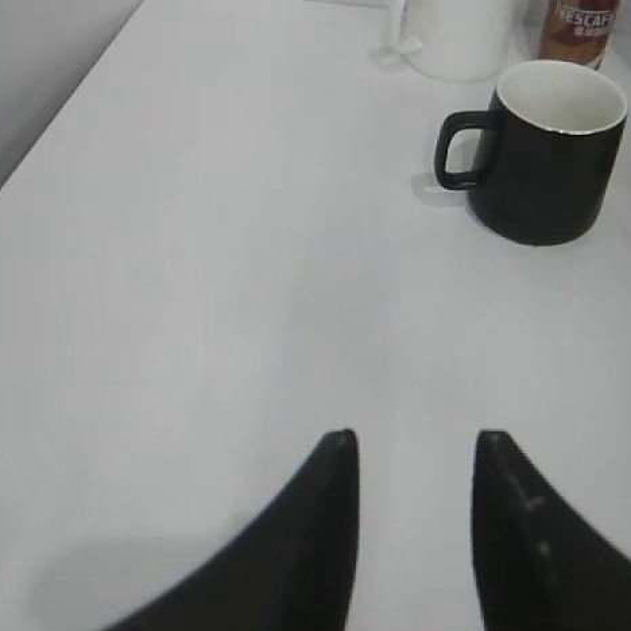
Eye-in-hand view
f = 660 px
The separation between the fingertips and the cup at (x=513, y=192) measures 31.7 cm.
